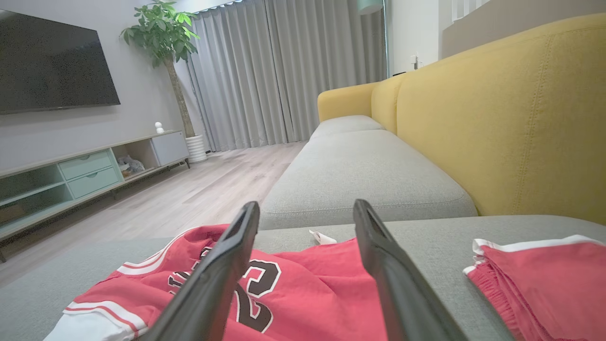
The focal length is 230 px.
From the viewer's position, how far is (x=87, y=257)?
44.9 centimetres

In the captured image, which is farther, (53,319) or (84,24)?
(84,24)

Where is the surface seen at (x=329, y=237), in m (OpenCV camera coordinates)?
(0.040, 0.076, 0.367)

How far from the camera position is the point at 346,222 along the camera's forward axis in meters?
0.57

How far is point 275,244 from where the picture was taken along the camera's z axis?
0.39 metres

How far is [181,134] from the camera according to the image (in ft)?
9.14

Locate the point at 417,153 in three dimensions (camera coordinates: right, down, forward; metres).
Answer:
(0.426, -0.136, 0.868)

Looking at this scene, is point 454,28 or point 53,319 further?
point 454,28

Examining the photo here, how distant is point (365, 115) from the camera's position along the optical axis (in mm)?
2417

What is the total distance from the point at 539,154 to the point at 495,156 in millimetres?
79

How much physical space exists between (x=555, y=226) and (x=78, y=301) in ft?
2.33

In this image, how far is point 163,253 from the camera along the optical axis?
343 mm

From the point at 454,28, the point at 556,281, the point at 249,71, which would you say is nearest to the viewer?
the point at 556,281

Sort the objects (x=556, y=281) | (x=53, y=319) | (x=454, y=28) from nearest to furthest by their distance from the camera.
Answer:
(x=556, y=281) < (x=53, y=319) < (x=454, y=28)

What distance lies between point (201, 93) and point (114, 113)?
149.6 cm

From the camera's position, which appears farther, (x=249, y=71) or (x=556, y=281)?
(x=249, y=71)

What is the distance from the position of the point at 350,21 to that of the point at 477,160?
127.91 inches

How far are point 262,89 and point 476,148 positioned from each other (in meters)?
3.39

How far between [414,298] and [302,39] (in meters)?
3.74

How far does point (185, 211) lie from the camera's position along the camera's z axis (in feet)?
5.33

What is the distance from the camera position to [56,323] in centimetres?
28.3

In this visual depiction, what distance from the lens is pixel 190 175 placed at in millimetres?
2606

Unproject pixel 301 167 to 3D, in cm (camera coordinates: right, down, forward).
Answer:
(-0.6, -8.3, 86.6)
